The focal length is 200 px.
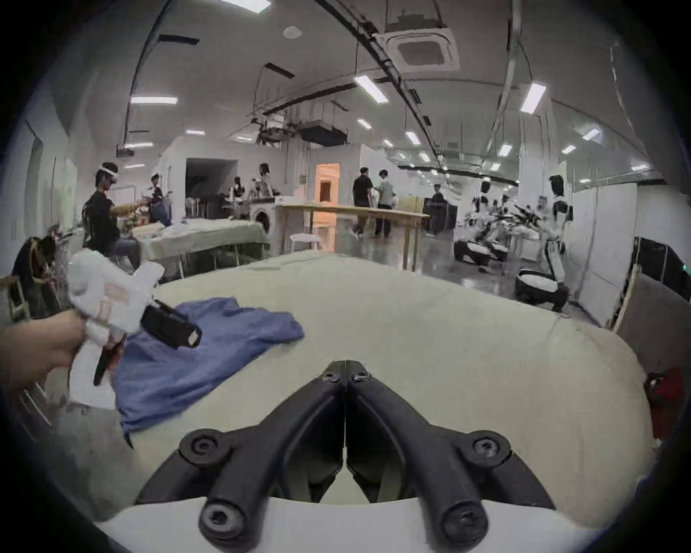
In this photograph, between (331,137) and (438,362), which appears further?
(331,137)

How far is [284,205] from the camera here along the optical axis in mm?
2375

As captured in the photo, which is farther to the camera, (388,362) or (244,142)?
(244,142)

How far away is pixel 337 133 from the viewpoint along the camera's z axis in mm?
5964

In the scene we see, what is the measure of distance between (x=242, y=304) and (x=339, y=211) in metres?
1.630

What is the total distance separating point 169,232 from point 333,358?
159.7 cm

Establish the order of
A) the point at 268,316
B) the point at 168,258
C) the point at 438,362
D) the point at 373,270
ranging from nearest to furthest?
the point at 438,362, the point at 268,316, the point at 373,270, the point at 168,258

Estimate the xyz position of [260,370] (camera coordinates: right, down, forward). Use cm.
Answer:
(-16.4, 18.1, 34.8)

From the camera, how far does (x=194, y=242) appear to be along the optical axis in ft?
4.324

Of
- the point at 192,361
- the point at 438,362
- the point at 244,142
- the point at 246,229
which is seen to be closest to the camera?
the point at 192,361

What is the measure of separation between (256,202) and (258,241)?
1.049 m

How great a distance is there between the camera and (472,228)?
10.353 ft

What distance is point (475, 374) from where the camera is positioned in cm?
35.5

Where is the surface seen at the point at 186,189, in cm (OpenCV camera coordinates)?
(-496.4, -272.8, 476.2)

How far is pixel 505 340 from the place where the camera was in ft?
1.528

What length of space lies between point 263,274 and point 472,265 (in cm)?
352.4

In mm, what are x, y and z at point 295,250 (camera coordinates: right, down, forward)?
(-441, -231, 1753)

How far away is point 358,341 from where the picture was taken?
0.468 metres

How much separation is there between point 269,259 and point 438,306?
2.779 ft

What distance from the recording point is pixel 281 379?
1.099 ft

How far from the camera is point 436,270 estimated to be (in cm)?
277.3

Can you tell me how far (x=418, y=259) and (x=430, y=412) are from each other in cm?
326.7

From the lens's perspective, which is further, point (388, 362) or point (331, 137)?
point (331, 137)
